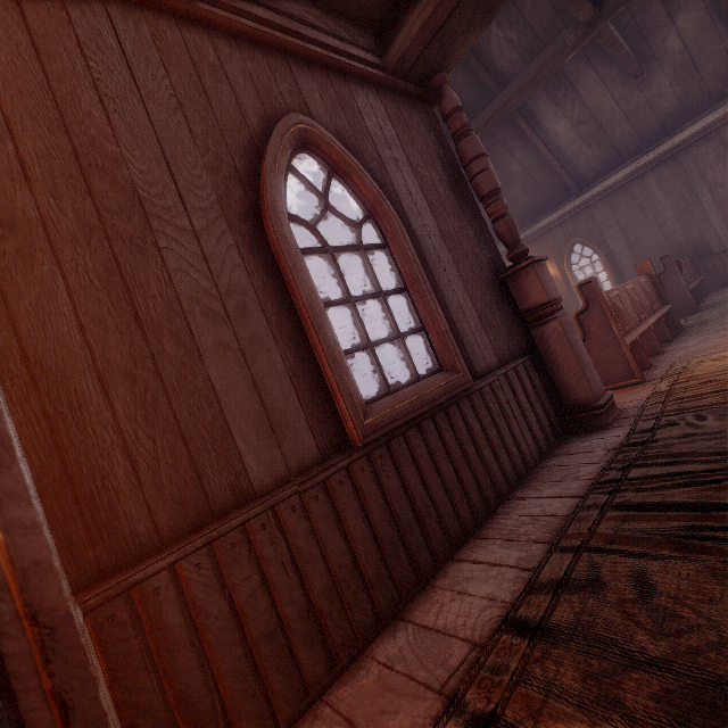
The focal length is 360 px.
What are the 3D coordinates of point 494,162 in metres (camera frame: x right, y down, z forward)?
(4.06, -6.30, 11.36)

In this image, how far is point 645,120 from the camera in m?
9.62

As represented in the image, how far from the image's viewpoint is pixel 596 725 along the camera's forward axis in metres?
1.01

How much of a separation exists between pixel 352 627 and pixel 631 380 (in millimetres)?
4071

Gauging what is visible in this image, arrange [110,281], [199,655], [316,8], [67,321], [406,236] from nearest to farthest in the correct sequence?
[199,655] → [67,321] → [110,281] → [406,236] → [316,8]

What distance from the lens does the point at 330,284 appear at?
5.87m

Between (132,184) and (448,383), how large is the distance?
7.17 ft

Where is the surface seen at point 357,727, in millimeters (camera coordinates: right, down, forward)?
(-23, 1338, 1340)

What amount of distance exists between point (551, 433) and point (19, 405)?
11.7 feet

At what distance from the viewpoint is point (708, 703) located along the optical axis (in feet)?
3.12

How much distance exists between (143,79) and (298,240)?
13.8 ft

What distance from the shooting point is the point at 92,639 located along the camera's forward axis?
1204 millimetres

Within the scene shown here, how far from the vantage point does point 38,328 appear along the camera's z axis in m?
1.41

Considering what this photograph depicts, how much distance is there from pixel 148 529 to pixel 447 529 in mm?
1633

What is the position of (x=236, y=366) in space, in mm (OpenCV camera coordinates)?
(-639, 14, 1818)

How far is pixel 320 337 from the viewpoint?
6.80ft

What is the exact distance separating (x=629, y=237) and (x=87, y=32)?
13135 mm

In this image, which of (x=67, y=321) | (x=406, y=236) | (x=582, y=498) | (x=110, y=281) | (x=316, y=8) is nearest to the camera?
(x=67, y=321)

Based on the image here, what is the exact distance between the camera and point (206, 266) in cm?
189

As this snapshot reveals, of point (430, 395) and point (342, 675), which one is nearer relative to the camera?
point (342, 675)

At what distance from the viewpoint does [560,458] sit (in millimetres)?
2979

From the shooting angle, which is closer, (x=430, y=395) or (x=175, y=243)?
(x=175, y=243)

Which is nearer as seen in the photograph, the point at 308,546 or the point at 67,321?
the point at 67,321
